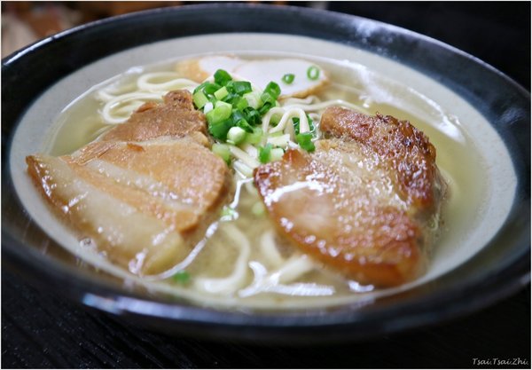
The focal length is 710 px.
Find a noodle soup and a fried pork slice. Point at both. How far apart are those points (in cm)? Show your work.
Noodle soup: pixel (244, 220), depth ≈ 26.3 cm
Fried pork slice: pixel (136, 196), depth ≈ 25.1 cm
Difference in the image plane ≈ 3.8 cm
Depth difference = 26.3 − 25.1 = 1.2 cm
Straight-line distance = √(difference in the image plane² + depth difference²) = √(3.8² + 1.2²) = 4.0 cm
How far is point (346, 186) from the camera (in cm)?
25.5
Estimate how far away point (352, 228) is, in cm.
24.0
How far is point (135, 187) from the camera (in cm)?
25.7
